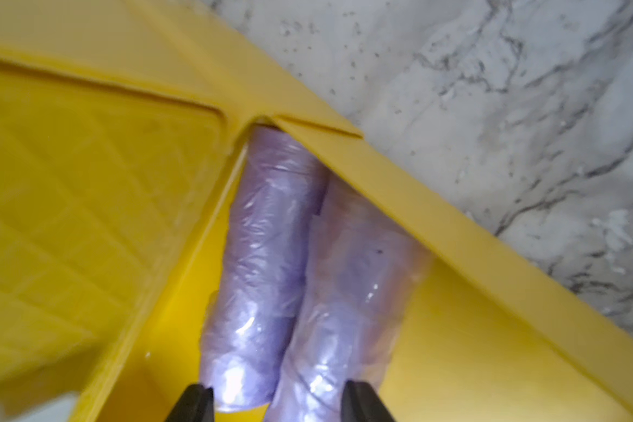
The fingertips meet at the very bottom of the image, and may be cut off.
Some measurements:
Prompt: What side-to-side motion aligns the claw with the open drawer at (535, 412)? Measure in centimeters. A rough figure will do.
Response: 8 cm to the right.

